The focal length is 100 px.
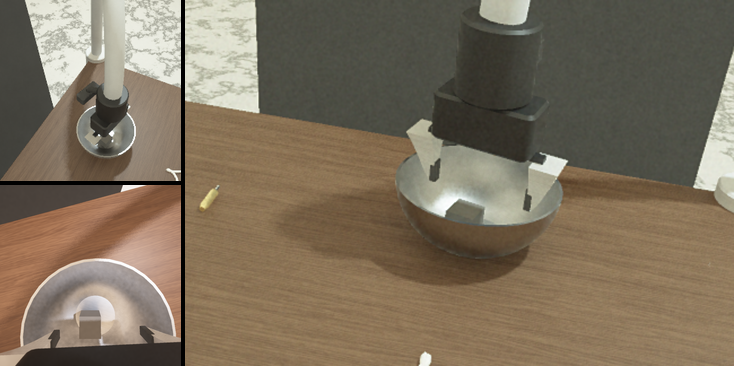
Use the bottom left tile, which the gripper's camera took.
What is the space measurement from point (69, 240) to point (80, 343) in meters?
0.179

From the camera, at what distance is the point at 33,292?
0.178 meters

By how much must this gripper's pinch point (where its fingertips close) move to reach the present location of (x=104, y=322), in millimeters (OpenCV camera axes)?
(13, 12, 51)

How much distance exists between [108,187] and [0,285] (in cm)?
64.8

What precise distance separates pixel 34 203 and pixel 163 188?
553 mm

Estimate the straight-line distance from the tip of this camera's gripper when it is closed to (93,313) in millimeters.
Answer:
35

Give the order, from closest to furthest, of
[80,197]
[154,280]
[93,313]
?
1. [93,313]
2. [154,280]
3. [80,197]

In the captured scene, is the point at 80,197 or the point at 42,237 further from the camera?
the point at 80,197

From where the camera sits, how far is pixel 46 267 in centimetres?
18.1

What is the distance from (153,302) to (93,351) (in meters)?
0.109

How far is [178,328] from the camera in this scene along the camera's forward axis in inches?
6.86

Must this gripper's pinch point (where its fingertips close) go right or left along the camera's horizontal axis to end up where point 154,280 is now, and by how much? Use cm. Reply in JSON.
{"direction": "right", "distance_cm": 10.5}

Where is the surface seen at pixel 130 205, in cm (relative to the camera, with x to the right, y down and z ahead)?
(7.5, -13.2, 18.8)

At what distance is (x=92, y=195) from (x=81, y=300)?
0.609 meters

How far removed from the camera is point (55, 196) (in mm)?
488

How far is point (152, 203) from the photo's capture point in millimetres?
188

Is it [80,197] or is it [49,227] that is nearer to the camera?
[49,227]

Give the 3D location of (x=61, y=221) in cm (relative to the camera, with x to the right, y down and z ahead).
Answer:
(-5.5, -10.2, 18.6)

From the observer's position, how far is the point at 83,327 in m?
0.140

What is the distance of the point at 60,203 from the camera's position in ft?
1.774

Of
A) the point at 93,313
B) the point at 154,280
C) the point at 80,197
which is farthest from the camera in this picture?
the point at 80,197

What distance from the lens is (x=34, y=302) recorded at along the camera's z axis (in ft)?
0.381

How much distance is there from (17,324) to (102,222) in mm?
239

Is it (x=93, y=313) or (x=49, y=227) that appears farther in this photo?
(x=49, y=227)

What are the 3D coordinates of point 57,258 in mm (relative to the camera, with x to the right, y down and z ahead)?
(-60, -31, 182)

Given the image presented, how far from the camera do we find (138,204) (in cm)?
18.8
